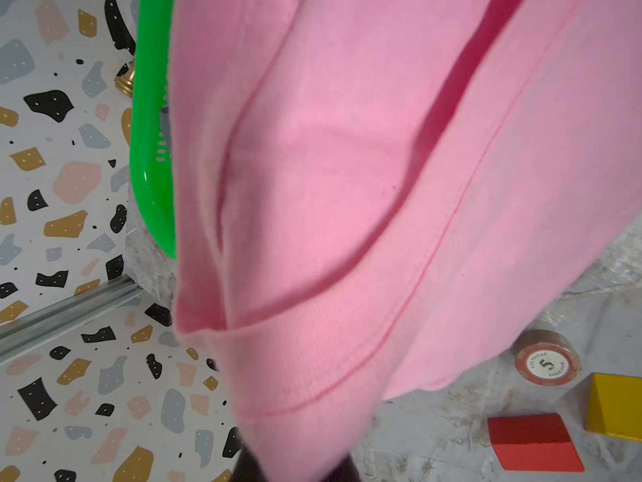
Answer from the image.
| measured depth of the point at (104,145) (inches) | 14 |
| range offset the point at (183,381) behind the point at (51,417) (inches) | 4 |
| Euclidean distance the point at (51,417) to the point at (111,153) (inches) | 13 |
| 3D distance between the point at (412,121) and the point at (183,381) (inches) | 20 |
| camera range to the point at (491,416) (inches) | 11 |
